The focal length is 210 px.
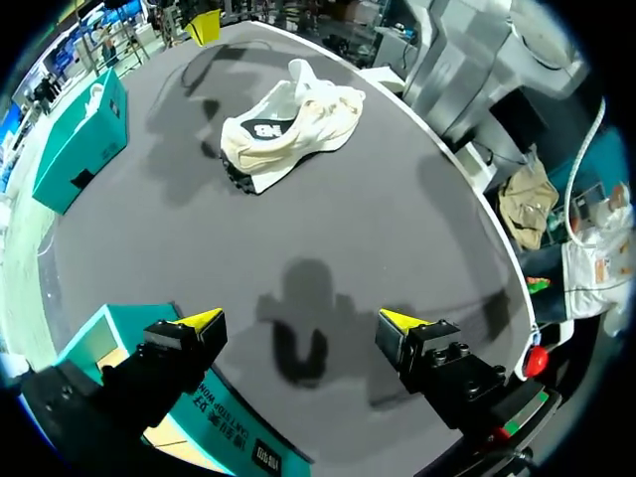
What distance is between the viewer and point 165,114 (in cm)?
34.7

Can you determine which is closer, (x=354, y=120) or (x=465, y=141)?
(x=354, y=120)

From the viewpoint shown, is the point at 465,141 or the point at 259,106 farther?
the point at 465,141

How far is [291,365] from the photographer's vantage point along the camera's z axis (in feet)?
0.840

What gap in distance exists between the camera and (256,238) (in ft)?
0.975

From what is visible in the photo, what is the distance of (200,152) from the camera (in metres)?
0.326

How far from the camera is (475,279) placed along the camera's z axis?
31.5 centimetres

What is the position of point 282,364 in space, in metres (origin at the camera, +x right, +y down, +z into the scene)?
(-0.040, 0.177, 0.255)

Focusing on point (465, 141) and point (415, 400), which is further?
point (465, 141)

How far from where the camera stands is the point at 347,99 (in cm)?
30.4

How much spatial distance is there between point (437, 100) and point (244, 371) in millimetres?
886

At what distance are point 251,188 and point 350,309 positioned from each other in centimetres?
22.8

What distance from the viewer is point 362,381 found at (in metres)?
0.257

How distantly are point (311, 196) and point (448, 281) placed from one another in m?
0.281

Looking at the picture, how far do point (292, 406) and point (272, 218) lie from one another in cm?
29.0

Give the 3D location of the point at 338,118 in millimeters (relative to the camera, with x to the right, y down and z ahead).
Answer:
(44, -195, 303)

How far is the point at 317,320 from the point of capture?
0.907 feet

